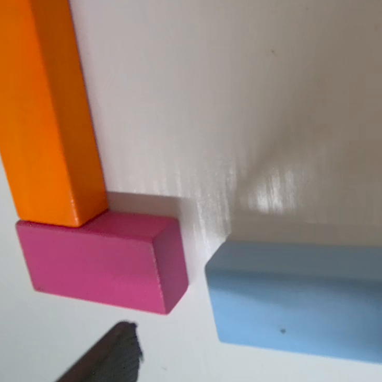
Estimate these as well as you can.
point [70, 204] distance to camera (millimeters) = 138
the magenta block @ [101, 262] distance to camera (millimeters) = 141
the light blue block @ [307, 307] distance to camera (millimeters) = 102
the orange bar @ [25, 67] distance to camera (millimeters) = 124
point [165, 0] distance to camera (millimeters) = 106
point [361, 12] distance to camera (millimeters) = 80
